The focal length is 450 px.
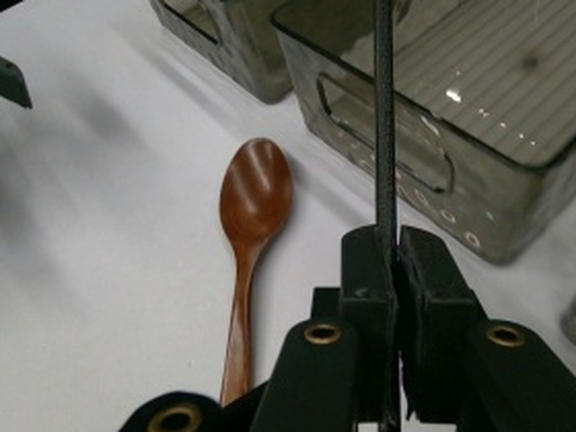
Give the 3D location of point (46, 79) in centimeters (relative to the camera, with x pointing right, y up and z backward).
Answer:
(-19.0, 10.9, -38.4)

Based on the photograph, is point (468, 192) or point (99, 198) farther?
point (99, 198)

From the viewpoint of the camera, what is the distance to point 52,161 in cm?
32.7

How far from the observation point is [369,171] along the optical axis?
0.249 meters

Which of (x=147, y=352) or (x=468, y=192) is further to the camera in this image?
(x=147, y=352)

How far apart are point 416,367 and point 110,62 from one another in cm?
37.4

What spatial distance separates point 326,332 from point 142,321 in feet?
0.629

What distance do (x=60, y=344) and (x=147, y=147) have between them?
0.133 m

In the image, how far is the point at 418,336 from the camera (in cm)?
7.1

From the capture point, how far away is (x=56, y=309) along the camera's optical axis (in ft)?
0.846

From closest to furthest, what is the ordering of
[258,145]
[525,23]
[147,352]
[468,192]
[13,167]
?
[468,192] < [147,352] < [258,145] < [525,23] < [13,167]

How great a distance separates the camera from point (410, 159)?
199 millimetres

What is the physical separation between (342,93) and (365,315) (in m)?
0.158

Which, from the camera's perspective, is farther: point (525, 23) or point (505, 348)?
point (525, 23)

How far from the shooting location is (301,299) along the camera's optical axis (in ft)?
0.725

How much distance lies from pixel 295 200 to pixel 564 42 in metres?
0.200

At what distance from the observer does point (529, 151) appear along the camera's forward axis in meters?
0.231

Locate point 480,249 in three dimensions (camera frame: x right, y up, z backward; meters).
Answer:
(0.091, -0.016, -0.202)

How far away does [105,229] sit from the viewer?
28.1cm

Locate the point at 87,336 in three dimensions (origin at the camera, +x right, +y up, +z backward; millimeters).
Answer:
(-103, -63, -243)

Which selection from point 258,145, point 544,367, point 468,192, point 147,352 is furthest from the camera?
point 258,145

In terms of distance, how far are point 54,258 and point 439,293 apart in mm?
263

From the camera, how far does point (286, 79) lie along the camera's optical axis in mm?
295
